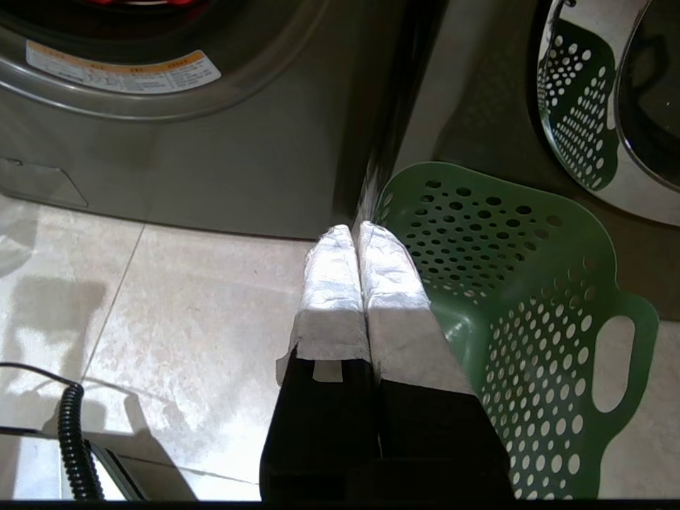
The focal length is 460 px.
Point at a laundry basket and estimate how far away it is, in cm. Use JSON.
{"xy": [512, 252], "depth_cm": 65.4}
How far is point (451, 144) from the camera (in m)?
0.549
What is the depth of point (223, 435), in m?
0.704
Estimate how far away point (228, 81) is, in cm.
54.5
